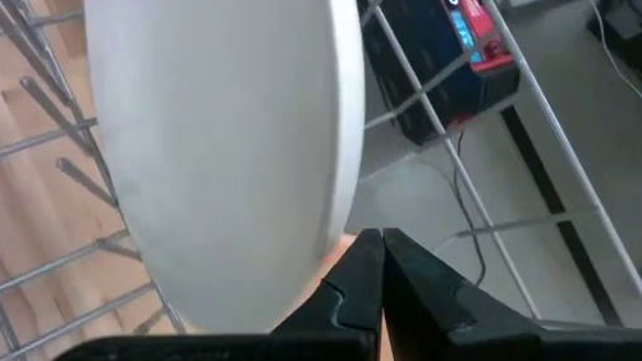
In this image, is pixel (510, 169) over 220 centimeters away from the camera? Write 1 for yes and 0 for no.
0
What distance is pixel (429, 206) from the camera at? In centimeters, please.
Pixel (429, 206) sits about 133.7 centimeters away.
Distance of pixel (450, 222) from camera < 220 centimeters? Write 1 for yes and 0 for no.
1
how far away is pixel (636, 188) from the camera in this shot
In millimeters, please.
It's 1569 millimeters away.
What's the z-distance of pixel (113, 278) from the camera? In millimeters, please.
Estimated at 266 millimeters.
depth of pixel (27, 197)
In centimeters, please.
26.5 centimeters or so.
